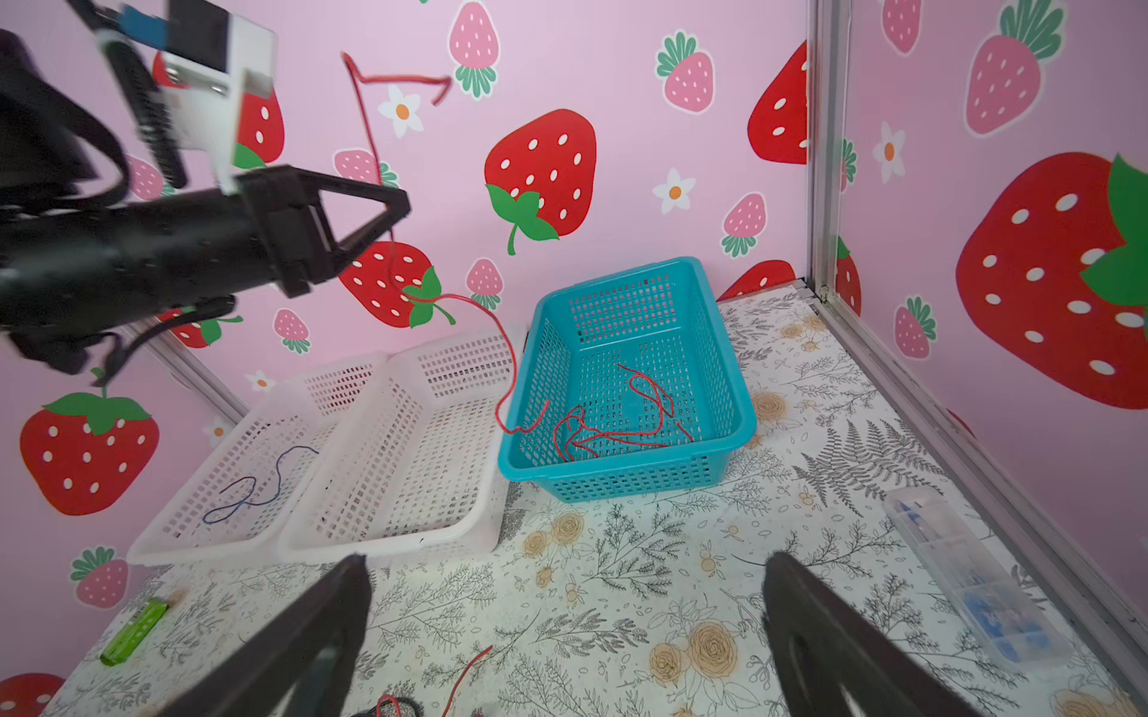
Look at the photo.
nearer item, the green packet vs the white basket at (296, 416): The green packet
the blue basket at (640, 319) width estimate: 26.0 centimetres
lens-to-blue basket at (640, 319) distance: 66.5 centimetres
